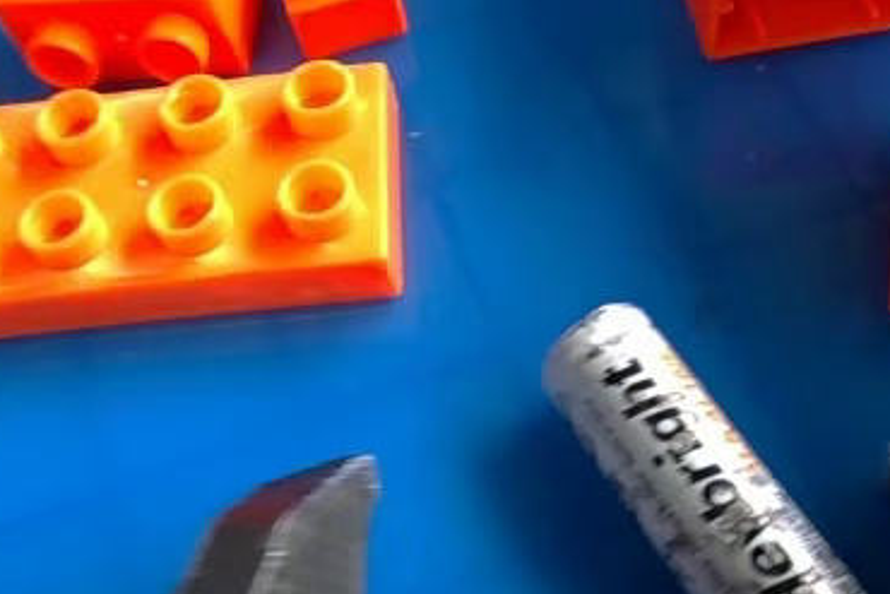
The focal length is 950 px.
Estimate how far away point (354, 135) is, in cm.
11.9
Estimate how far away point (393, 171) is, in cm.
12.3
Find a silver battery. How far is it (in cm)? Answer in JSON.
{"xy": [722, 520], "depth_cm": 9.3}
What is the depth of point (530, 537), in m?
0.107
